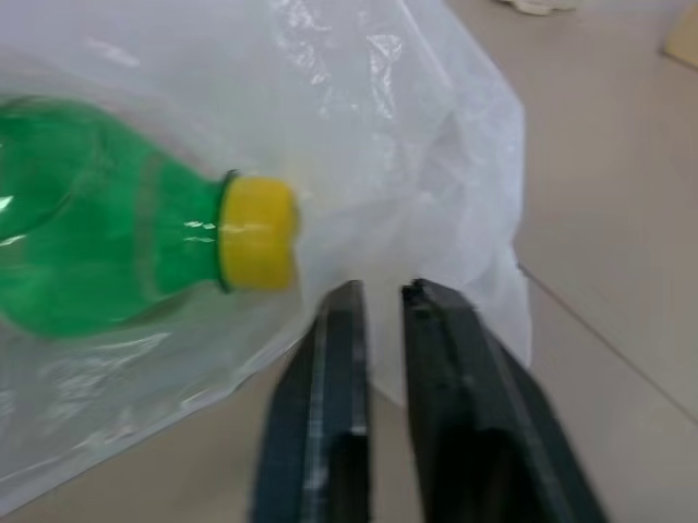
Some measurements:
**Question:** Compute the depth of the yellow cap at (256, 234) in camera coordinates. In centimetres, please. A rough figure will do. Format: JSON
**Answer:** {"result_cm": 10}

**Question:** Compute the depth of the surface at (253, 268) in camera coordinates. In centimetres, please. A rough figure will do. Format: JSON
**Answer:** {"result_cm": 10}

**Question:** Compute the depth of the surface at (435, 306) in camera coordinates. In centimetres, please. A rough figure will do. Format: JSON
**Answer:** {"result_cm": 8}

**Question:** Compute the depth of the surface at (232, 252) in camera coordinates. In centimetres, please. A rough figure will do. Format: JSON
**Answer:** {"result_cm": 10}

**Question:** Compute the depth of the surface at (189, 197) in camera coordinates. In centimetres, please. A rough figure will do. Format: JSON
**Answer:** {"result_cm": 10}

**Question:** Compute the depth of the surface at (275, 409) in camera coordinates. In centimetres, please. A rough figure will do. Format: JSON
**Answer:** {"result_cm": 6}

